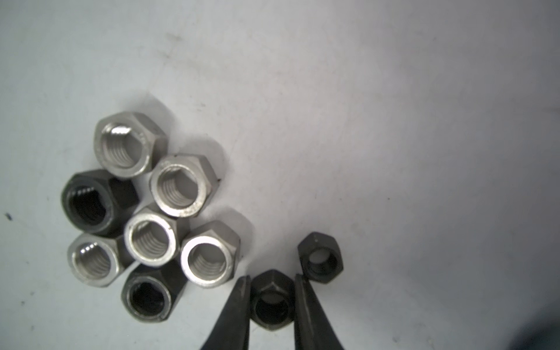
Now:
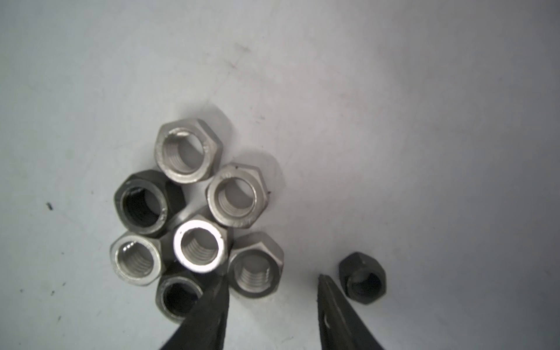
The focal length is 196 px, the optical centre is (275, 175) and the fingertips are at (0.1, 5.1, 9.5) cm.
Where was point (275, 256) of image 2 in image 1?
[227, 243]
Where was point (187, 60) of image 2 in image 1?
[121, 55]
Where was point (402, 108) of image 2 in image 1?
[340, 79]
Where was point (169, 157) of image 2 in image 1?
[110, 152]
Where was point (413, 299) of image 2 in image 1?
[376, 274]
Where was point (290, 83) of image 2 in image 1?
[226, 67]
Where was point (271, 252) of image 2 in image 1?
[222, 239]
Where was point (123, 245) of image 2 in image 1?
[80, 247]
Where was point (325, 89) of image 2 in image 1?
[261, 69]
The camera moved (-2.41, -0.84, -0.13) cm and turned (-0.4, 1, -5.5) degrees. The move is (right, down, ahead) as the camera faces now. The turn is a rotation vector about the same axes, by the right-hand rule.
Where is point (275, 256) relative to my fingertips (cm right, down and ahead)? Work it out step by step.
Match in image 1: (227, 243)
Lens distortion: small
Corrected for the turn = (227, 243) rotated by (0.4, -1, 5.5) degrees = (217, 237)
Parallax in x = 217 - 275 = -58 px
Pixels from centre = 217 - 275 = -58 px
Depth = (focal length * move right - pixels from centre * move ahead) / parallax = (196 * (-2.41) - (-58) * (-0.13)) / (-58) = (-472.36 - 7.54) / (-58) = -479.9 / (-58) = 8.3 cm
Right of the camera: about 0.0 cm
Down from the camera: about 3.2 cm
Offset = (right, down, depth) - fingertips = (0.0, 3.2, 8.3) - (0.1, 5.1, 9.5) = (-0.1, -1.9, -1.2) cm
Would closing now pinch that exact spot? no
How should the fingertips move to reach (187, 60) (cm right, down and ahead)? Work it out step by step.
Match in image 1: (121, 55)
Lens distortion: small
Corrected for the turn = (121, 55) rotated by (0.4, -1, 5.5) degrees = (127, 37)
Parallax in x = 127 - 187 = -60 px
Pixels from centre = 127 - 275 = -148 px
Depth = (focal length * move right - pixels from centre * move ahead) / parallax = (196 * (-2.41) - (-148) * (-0.13)) / (-60) = (-472.36 - 19.24) / (-60) = -491.6 / (-60) = 8.2 cm
Right of the camera: about -3.7 cm
Down from the camera: about -4.5 cm
Offset = (right, down, depth) - fingertips = (-3.7, -4.5, 8.2) - (0.1, 5.1, 9.5) = (-3.8, -9.6, -1.3) cm
Would closing now pinch that exact spot? no
